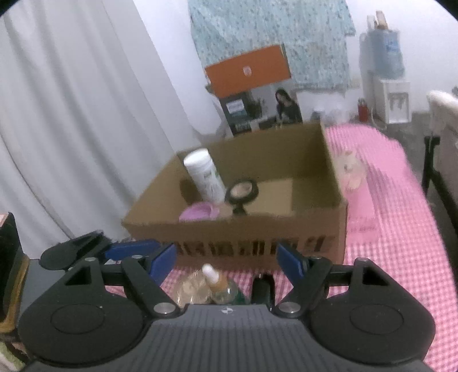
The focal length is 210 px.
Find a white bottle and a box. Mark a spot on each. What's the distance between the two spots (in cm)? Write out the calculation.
White bottle: pixel (199, 164), depth: about 37.9 cm
Box: pixel (299, 205), depth: about 34.7 cm
Gap in the image plane: about 18.8 cm
Depth gap = 37.9 - 34.7 = 3.2 cm
Straight-line distance = sqrt(gap in the image plane^2 + depth gap^2) = sqrt(18.8^2 + 3.2^2) = 19.1 cm
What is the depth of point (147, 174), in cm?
138.7
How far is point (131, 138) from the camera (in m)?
1.268
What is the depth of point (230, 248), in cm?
24.9
